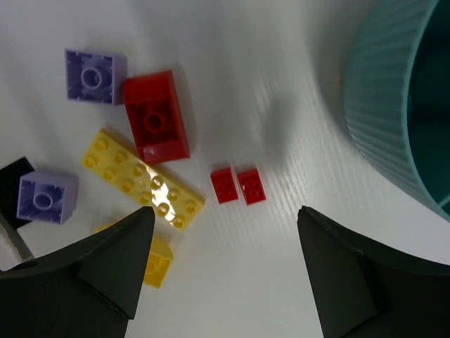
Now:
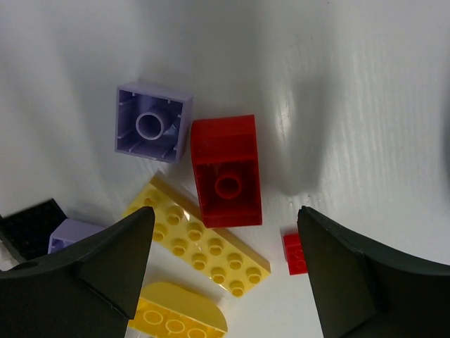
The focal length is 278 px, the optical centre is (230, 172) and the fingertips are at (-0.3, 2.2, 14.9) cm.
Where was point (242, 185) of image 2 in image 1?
[164, 121]
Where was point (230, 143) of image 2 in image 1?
[151, 87]
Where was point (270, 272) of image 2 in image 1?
[203, 203]
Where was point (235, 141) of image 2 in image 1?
[155, 86]
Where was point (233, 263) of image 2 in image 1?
[171, 196]
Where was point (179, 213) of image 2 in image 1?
[124, 156]
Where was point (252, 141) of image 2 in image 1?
[167, 84]
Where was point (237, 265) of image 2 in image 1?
[174, 198]
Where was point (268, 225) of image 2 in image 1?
[197, 161]
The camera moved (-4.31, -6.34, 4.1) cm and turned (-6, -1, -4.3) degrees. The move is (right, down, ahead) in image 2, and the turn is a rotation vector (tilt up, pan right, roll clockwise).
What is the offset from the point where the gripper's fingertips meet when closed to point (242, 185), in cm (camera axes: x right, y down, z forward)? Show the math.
Same point in image 1: (164, 121)
Lens distortion: small
Corrected for the turn = (164, 121) rotated by (6, 1, 4.3) degrees = (173, 86)
Disparity in y = 86 − 185 = -99 px
Pixels from centre = 86 − 172 = -86 px
Depth = (focal length × move down − pixels from centre × move ahead) / disparity = (278 × (-6.34) − (-86) × 4.1) / (-99) = (-1762.52 − (-352.6)) / (-99) = -1409.92 / (-99) = 14.2 cm
Right of the camera = (x − centre x) × depth / focal length = (242 − 230) × 14.2 / 278 = 0.6 cm
Down from the camera = (y − centre y) × depth / focal length = (185 − 172) × 14.2 / 278 = 0.7 cm
From the fingertips = (right, down, depth) − fingertips = (0.6, 0.7, 14.2) − (-0.3, 2.2, 14.9) = (0.9, -1.5, -0.7) cm
Between the fingers? maybe
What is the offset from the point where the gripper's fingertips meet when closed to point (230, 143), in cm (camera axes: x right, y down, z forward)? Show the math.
Same point in image 1: (151, 87)
Lens distortion: small
Corrected for the turn = (151, 87) rotated by (6, 1, 4.3) degrees = (161, 49)
Disparity in y = 49 − 143 = -94 px
Pixels from centre = 49 − 172 = -123 px
Depth = (focal length × move down − pixels from centre × move ahead) / disparity = (278 × (-6.34) − (-123) × 4.1) / (-94) = (-1762.52 − (-504.3)) / (-94) = -1258.22 / (-94) = 13.4 cm
Right of the camera = (x − centre x) × depth / focal length = (230 − 230) × 13.4 / 278 = 0.0 cm
Down from the camera = (y − centre y) × depth / focal length = (143 − 172) × 13.4 / 278 = -1.4 cm
From the fingertips = (right, down, depth) − fingertips = (0.0, -1.4, 13.4) − (-0.3, 2.2, 14.9) = (0.3, -3.6, -1.5) cm
Between the fingers? no
